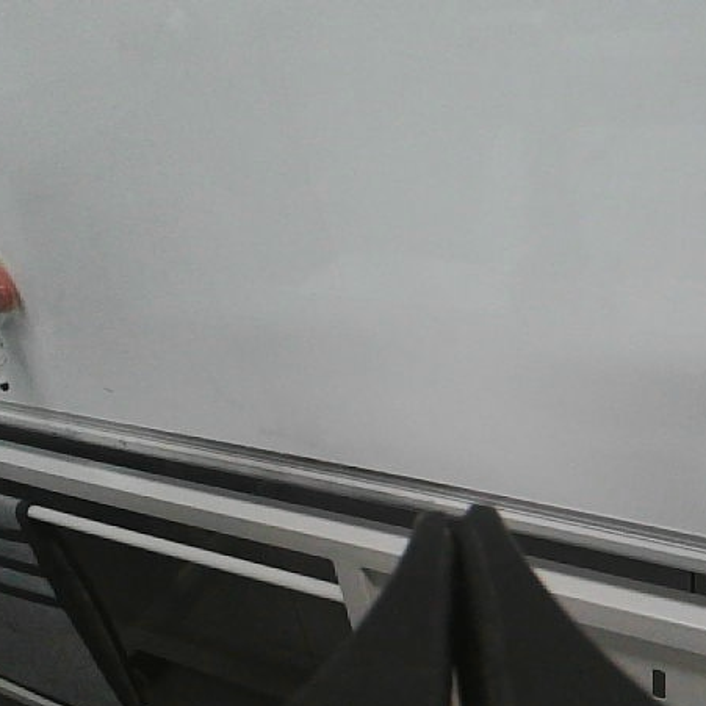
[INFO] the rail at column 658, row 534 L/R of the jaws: right
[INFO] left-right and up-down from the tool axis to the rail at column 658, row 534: 0.09 m to the right and 0.13 m down
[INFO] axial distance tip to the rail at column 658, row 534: 0.20 m
